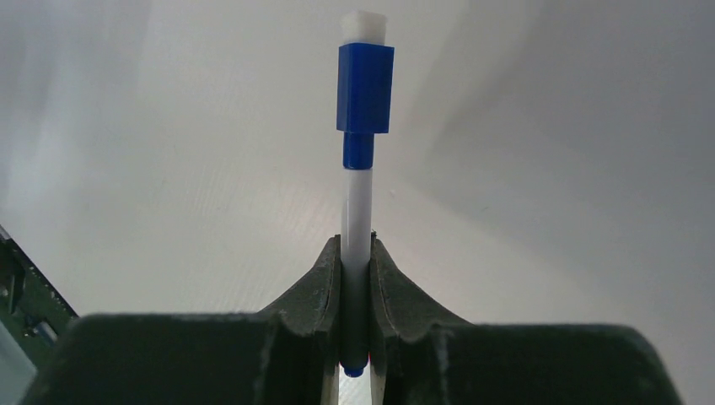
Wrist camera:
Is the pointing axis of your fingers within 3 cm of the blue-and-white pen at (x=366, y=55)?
no
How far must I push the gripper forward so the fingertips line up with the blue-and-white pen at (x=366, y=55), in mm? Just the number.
10
